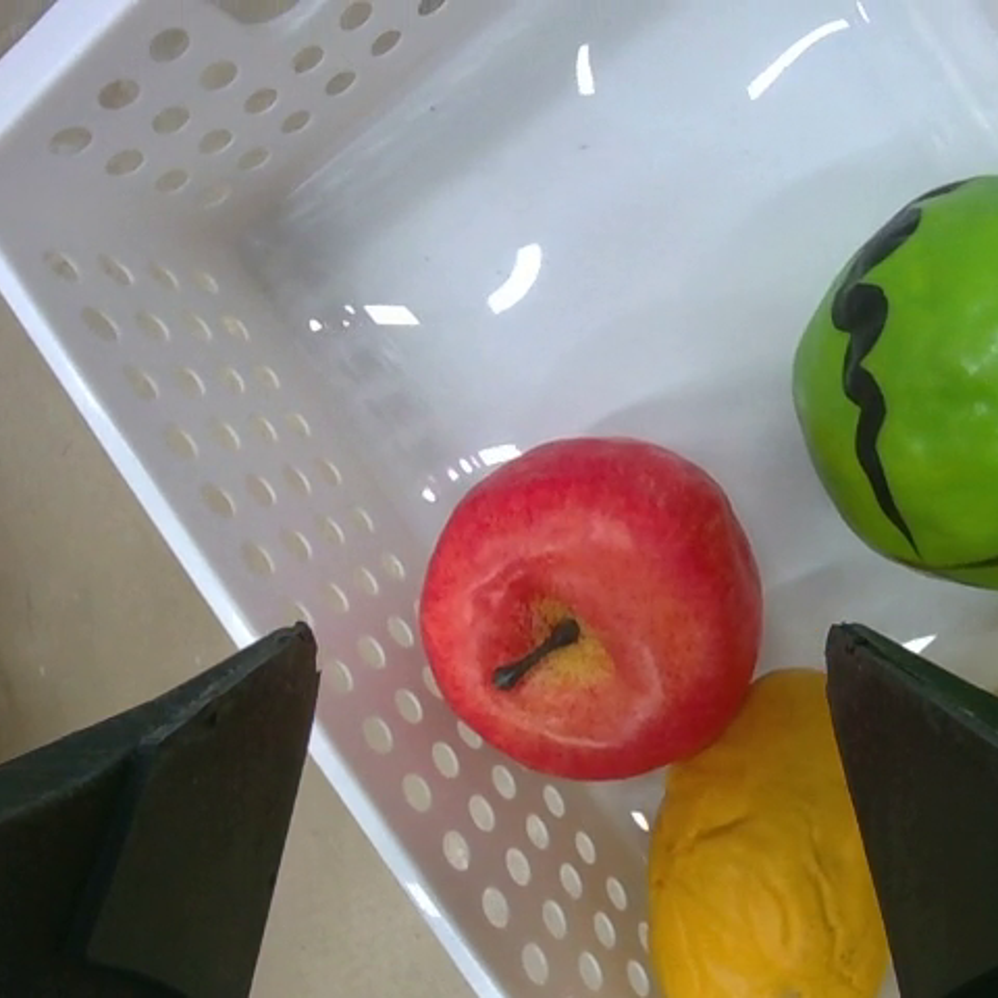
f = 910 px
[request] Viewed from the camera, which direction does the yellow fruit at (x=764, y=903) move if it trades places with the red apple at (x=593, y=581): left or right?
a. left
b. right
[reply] a
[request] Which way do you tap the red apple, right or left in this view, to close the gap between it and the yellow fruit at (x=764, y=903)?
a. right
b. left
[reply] a
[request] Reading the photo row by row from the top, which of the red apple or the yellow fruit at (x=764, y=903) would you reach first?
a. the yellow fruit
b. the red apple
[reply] b
